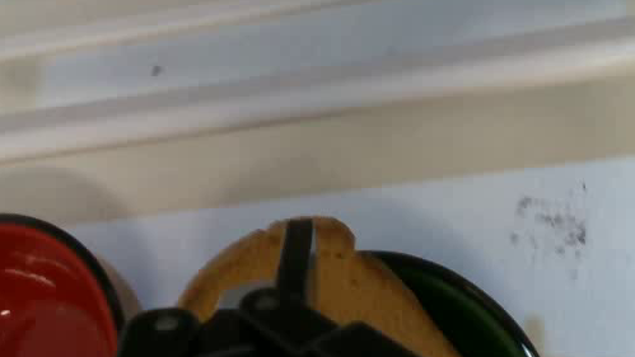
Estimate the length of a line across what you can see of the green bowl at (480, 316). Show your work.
True size ≈ 2.3 cm
Edges: (435, 323), (475, 285)
Size in pixels = √((475 - 435)² + (323 - 285)²) = 55 px
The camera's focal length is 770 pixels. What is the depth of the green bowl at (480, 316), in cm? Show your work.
Depth = focal length × true size / size in pixels = 770 × 2.3 / 55 = 32.2 cm
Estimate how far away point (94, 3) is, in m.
0.476
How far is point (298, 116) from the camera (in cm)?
30.8
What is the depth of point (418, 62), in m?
0.298
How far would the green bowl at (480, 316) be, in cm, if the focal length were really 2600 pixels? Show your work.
Depth = focal length × true size / size in pixels = 2600 × 2.3 / 55 = 108.7 cm
